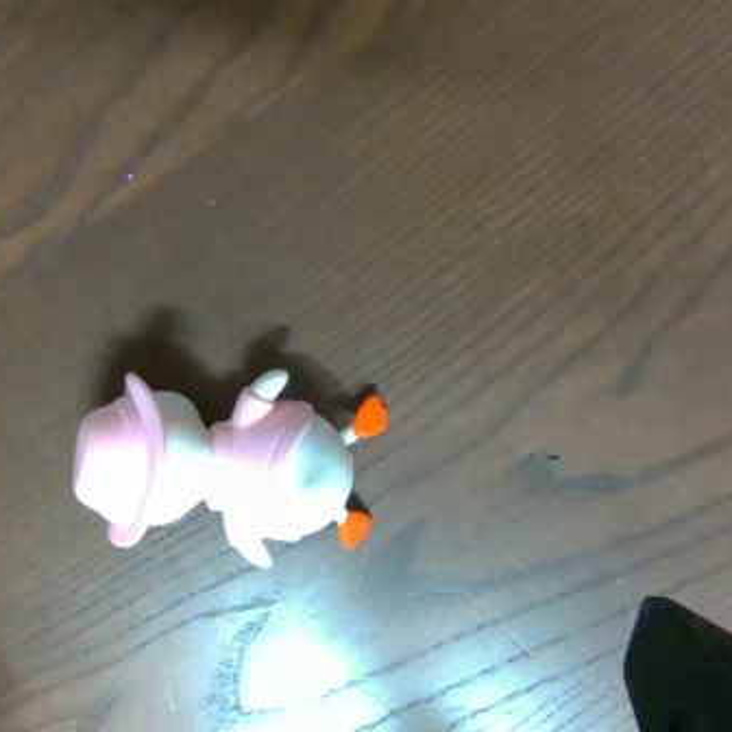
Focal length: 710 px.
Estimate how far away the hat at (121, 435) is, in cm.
26.3
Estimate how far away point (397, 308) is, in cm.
29.4
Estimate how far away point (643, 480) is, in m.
0.298
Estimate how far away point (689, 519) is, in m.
0.299
